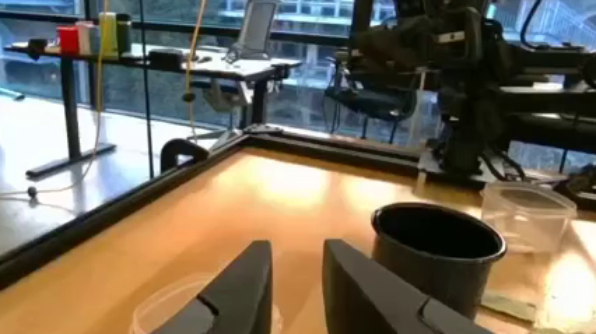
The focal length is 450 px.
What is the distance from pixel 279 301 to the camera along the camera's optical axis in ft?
1.324

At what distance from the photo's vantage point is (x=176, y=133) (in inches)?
131.80

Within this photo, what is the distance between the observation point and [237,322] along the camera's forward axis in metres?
0.063

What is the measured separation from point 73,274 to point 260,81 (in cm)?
211.3

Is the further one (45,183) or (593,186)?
(45,183)

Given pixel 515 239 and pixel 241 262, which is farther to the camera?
pixel 515 239

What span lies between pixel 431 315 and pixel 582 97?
0.767 meters

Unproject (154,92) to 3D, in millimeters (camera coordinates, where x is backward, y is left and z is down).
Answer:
(-3461, 1127, -581)

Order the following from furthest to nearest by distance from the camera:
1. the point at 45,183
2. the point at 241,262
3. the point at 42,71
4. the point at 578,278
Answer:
the point at 42,71 → the point at 45,183 → the point at 578,278 → the point at 241,262

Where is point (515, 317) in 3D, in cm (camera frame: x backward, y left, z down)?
(-43.0, -19.5, 13.7)

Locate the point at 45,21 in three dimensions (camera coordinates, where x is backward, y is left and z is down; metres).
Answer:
(-3.650, 2.150, -1.244)

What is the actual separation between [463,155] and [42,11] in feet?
13.186

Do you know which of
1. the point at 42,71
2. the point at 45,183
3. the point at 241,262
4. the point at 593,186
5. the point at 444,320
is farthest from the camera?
the point at 42,71

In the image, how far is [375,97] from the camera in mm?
2905

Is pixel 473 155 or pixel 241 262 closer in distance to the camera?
pixel 241 262

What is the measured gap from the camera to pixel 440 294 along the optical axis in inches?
13.68

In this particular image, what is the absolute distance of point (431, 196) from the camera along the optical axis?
2.294 ft

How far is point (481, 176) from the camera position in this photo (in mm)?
740

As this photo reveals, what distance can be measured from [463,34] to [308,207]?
0.939 feet

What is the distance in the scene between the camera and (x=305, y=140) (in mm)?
865

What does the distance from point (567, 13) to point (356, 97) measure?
1276 millimetres

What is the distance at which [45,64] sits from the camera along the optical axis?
12.498ft

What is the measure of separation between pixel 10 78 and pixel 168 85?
5.769 ft
